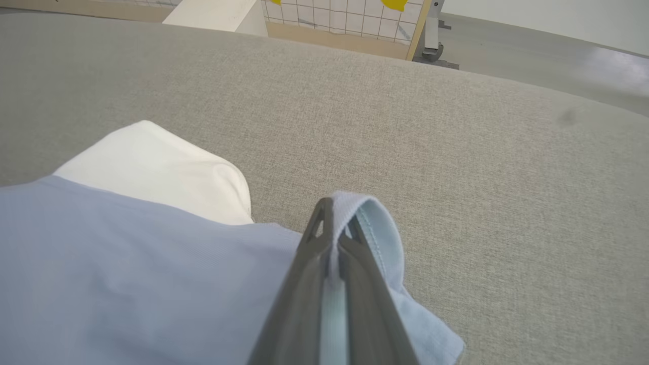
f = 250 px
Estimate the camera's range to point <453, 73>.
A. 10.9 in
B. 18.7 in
A
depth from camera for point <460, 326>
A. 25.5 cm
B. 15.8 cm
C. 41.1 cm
B
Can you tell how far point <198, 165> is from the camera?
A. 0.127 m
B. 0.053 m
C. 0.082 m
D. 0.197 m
D
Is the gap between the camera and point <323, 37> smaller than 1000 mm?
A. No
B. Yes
B
